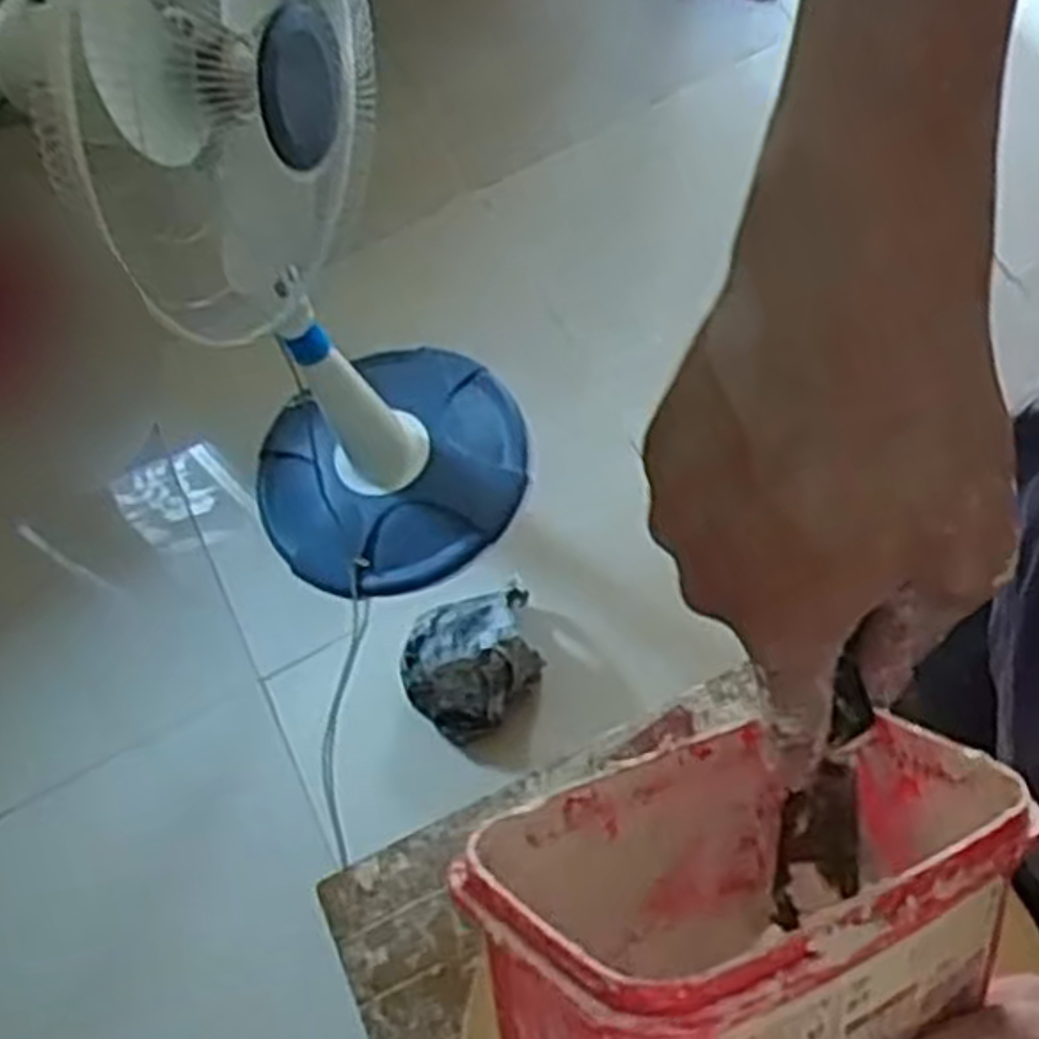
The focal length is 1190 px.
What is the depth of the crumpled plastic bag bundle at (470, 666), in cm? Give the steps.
Endpoints: (453, 601), (489, 738)
True size ≈ 18.0 cm
Apparent size = √((489 - 453)² + (738 - 601)²) = 142 px
Distance from the camera = focal length · true size / apparent size = 1190 · 18.0 / 142 = 150.8 cm
